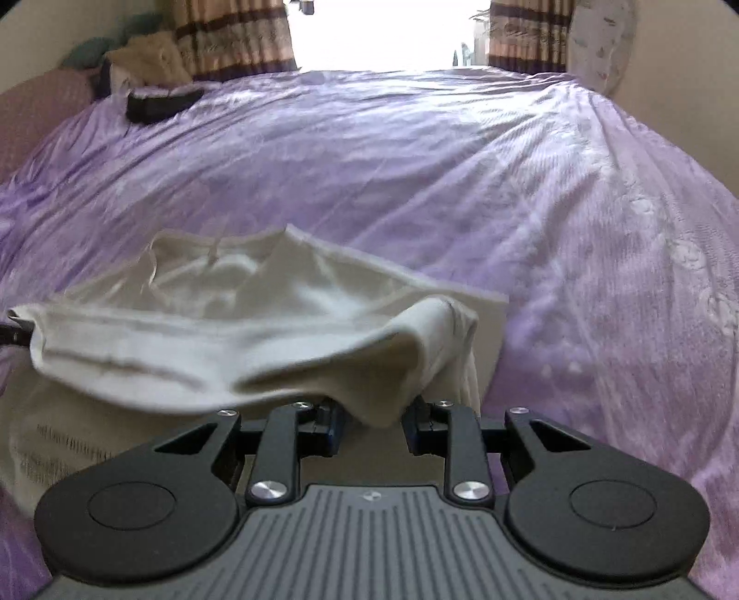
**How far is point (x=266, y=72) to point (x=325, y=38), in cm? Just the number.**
83.8

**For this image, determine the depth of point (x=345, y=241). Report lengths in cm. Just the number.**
32.5

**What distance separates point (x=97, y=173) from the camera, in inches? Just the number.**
24.3

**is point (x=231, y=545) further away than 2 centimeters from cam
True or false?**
True.

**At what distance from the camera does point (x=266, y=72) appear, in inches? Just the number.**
53.1

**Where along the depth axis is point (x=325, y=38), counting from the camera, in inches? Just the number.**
70.4

